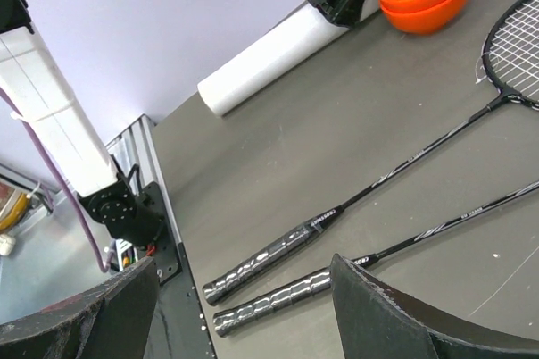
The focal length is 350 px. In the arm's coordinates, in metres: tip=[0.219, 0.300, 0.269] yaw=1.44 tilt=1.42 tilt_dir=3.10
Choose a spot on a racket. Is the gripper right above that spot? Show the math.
Racket: pixel (302, 289)
Going straight down, the gripper lands at: (370, 352)
Gap right in the image ≈ -0.060 m
Gap up in the image ≈ 0.068 m
Image right, in the arm's axes = (cos(yaw), sin(yaw)) = (cos(1.44), sin(1.44)) = (0.130, 0.991)
Image up, in the arm's axes = (-sin(yaw), cos(yaw)) = (-0.991, 0.130)
Move = gap right · image right + gap up · image up = -0.060 · (0.130, 0.991) + 0.068 · (-0.991, 0.130) = (-0.075, -0.051) m
Target = tip + move = (0.219, 0.300) + (-0.075, -0.051) = (0.144, 0.249) m
Distance to move = √((-0.075)² + (-0.051)²) = 0.091 m
Lined up (within 0.02 m)? 0.091 ≥ 0.02, so no
